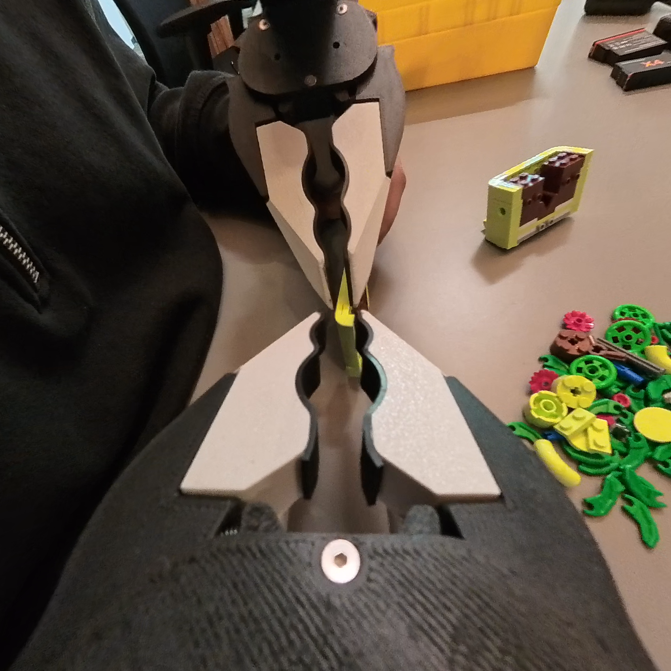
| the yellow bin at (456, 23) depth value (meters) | 0.34 |
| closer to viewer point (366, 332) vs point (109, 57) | point (366, 332) |
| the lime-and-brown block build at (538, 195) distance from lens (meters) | 0.20 |
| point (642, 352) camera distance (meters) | 0.16 |
